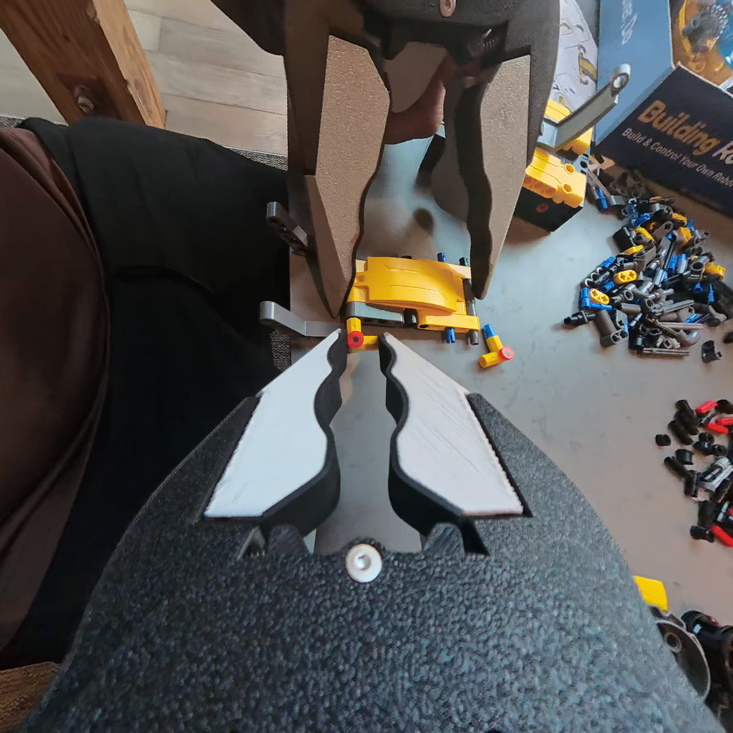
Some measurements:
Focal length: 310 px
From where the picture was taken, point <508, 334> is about nineteen centimetres away.
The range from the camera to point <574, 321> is nineteen centimetres.
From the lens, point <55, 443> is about nineteen centimetres away.
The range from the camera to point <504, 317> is nineteen centimetres.
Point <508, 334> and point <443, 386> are eleven centimetres apart.
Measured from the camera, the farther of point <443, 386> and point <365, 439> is point <365, 439>.
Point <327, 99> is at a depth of eleven centimetres.
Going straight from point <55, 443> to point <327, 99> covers twenty-four centimetres.
